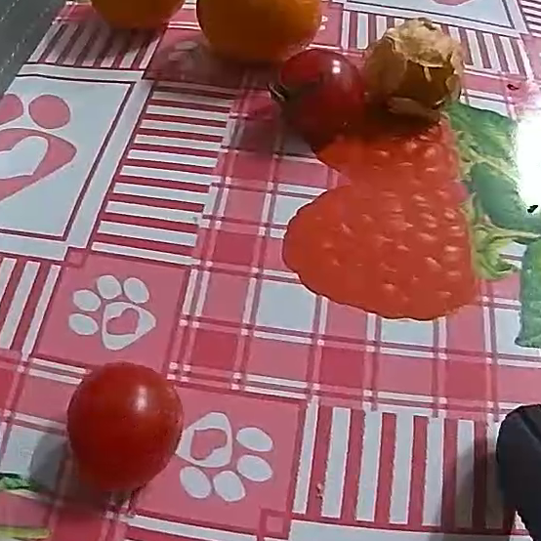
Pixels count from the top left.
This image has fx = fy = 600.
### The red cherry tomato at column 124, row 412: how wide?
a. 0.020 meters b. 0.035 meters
a.

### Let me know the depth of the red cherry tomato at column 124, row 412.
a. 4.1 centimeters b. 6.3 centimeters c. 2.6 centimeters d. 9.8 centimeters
d.

